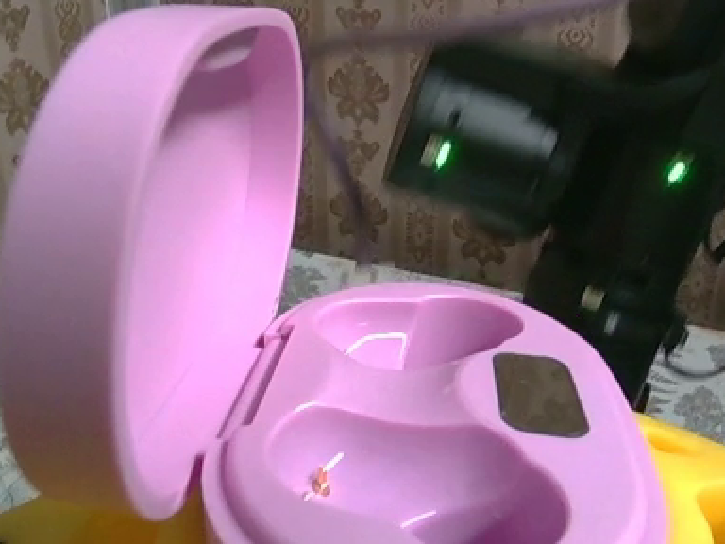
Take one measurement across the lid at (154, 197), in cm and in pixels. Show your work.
Physical size ≈ 3.8 cm
Edge pixels: (90, 503), (195, 6)
Size in pixels = √((195 - 90)² + (503 - 6)²) = 508 px
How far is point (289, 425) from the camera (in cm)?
6.7
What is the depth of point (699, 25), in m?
0.238
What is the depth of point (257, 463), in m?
0.060
